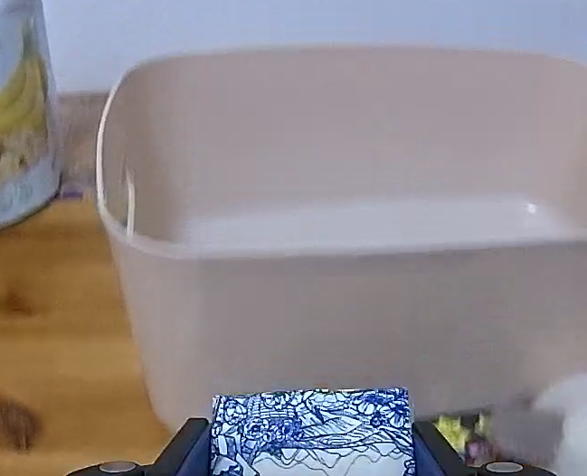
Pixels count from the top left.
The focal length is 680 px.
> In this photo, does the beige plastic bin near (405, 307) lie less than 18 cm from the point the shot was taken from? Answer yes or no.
No
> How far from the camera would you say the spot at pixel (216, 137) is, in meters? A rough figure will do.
0.40 m
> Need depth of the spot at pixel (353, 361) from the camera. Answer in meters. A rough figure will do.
0.25 m
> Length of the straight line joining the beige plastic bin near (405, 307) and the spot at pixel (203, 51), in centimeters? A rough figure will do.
21 cm
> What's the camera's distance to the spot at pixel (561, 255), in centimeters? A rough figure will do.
23 cm
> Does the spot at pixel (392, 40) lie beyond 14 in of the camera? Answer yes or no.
Yes
